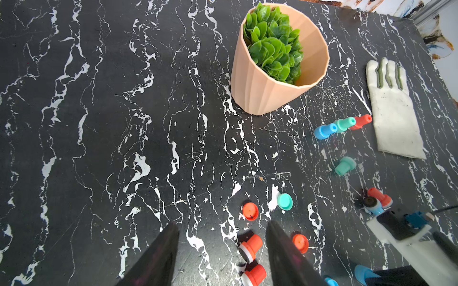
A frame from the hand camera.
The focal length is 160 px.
> Along the line the hand is pointing, how far ahead of the fingertips does the red cap located at <299, 239> lie? Reply in plain English.
107 mm.
> With depth held fixed, what translation aligns the gripper with the red cap located at <299, 239>? Reply in plain English.
Approximately 128 mm to the right and 175 mm down.
> Compute the depth of the teal cap located at <283, 200> in camera coordinates. Reply in plain English.
It's 281 mm away.
> How far left or right should I steer the arm to line up with the teal cap located at <283, 200>? Reply in plain English.
105 mm to the right.
